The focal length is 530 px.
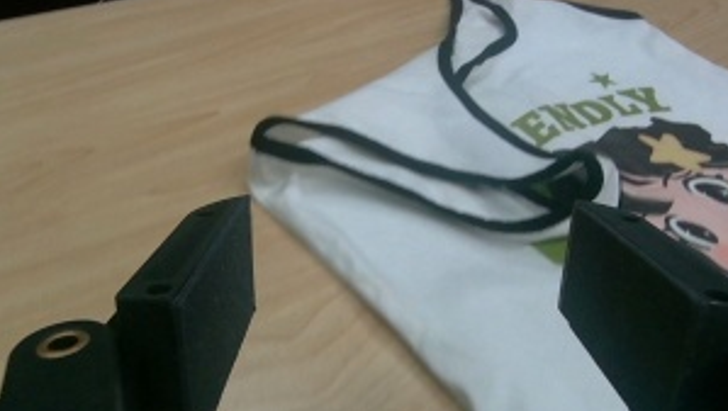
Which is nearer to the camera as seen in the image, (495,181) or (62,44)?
(495,181)

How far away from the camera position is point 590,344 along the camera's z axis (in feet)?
0.302

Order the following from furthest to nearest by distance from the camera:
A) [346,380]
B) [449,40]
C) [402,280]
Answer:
[449,40] > [402,280] > [346,380]

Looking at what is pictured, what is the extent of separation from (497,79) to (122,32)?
0.900 ft

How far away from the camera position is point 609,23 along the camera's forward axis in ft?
1.340

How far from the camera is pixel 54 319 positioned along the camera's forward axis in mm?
206

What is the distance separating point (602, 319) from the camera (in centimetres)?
8.8

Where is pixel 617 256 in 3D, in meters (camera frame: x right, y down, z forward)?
(0.040, 0.008, 0.084)

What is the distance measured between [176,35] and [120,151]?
0.463 ft

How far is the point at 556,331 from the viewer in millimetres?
205

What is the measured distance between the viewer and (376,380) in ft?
0.636

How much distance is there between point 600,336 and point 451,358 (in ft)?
0.361

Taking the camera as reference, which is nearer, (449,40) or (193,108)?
(193,108)

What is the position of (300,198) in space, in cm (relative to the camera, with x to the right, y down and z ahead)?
(-3.0, -0.4, 25.0)

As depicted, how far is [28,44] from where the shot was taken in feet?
1.199

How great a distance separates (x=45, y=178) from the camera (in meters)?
0.265

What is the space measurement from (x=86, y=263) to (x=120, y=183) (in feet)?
0.174

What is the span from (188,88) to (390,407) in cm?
23.9

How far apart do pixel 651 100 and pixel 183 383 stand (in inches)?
14.08

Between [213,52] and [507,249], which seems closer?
[507,249]

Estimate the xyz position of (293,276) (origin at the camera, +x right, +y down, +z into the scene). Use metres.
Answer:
(-0.030, 0.030, 0.227)

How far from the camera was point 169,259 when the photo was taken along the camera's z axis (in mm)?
77

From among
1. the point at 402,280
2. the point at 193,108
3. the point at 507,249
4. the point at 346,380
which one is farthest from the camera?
the point at 193,108
